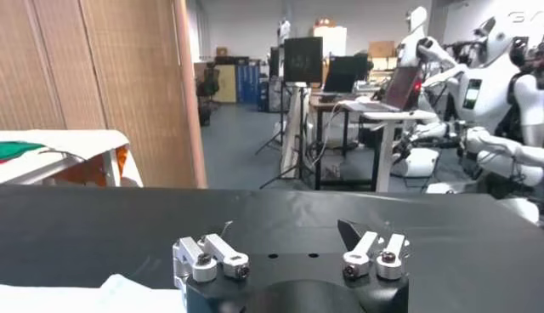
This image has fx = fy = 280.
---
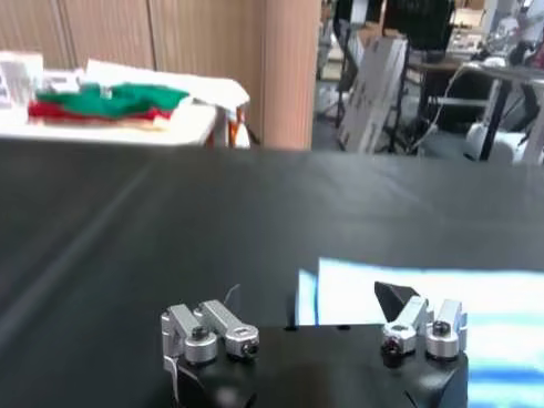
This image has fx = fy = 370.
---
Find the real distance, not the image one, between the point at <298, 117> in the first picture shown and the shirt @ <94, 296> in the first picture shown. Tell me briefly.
Around 2.23 meters.

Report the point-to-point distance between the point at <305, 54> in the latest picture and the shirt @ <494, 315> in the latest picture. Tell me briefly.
They're about 1.27 meters apart.

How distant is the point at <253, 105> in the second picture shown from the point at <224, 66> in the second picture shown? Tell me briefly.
The distance is about 0.24 meters.

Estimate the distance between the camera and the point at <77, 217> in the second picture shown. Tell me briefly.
0.38 meters from the camera.

